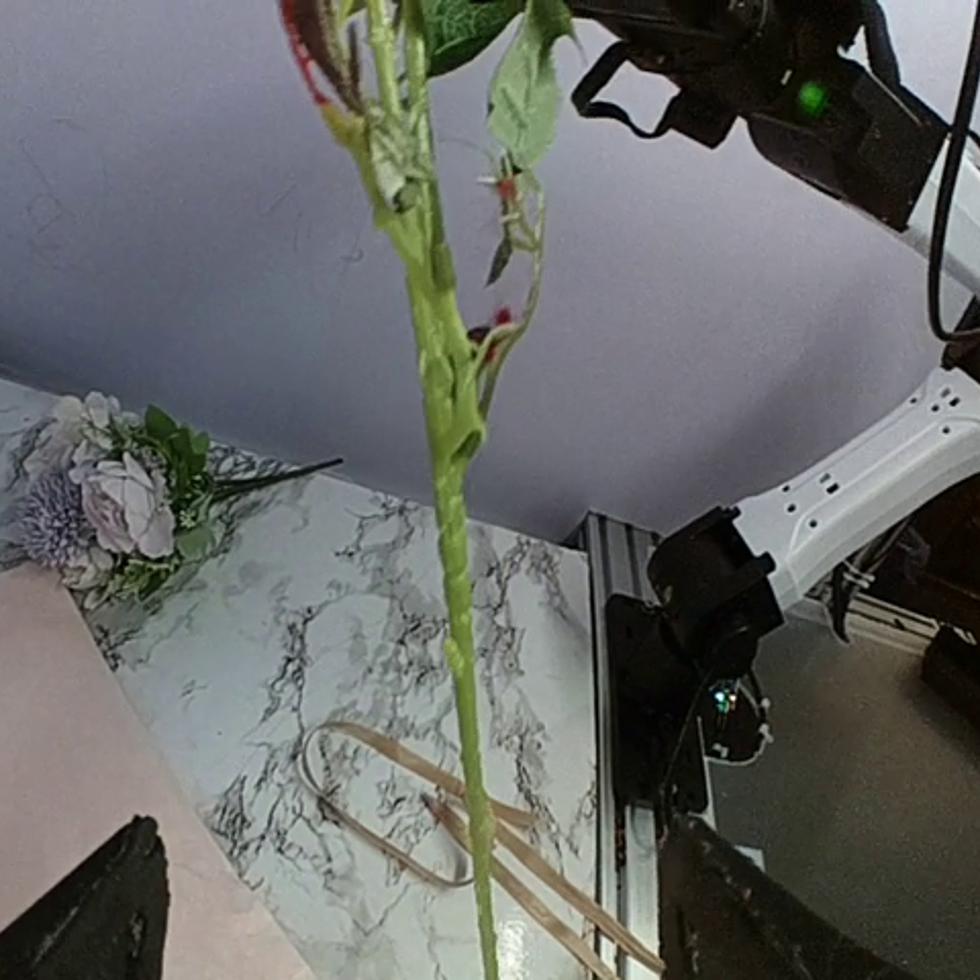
fingers to the tan ribbon at (380, 744) forward along the tool axis ... 236mm
forward fingertip travel left to the purple bloom at (54, 525) ... 290mm
the tan ribbon at (380, 744) L/R of the fingertips ... Left
the purple bloom at (54, 525) left or right of hand ... Left
